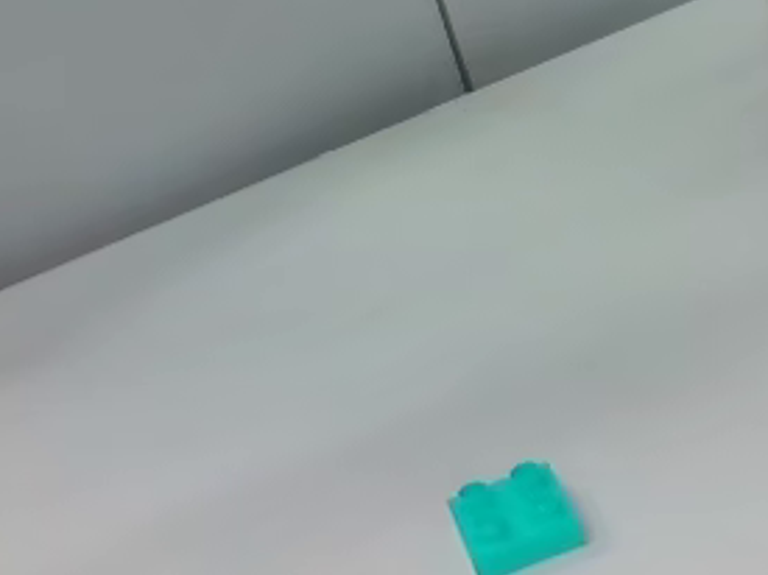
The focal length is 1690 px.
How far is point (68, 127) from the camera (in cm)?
83.3
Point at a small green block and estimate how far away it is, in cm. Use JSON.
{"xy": [520, 520], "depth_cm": 47.6}
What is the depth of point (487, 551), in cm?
46.9
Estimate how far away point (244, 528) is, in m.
0.537
